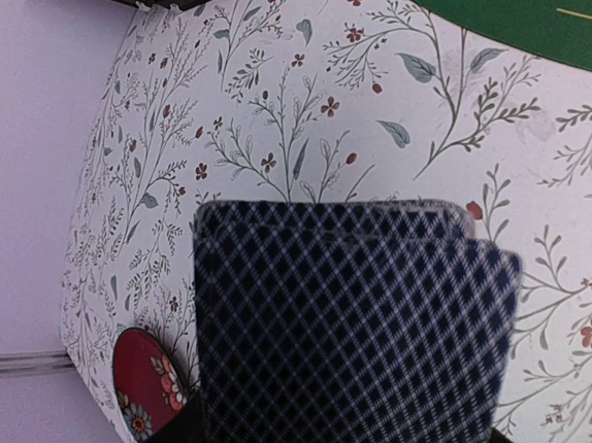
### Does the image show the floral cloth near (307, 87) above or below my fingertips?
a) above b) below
a

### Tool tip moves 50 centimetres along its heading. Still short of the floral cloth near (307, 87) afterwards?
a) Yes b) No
b

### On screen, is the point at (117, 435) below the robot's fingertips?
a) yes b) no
a

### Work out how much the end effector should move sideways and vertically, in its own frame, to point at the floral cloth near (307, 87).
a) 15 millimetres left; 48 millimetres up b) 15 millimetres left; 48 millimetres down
a

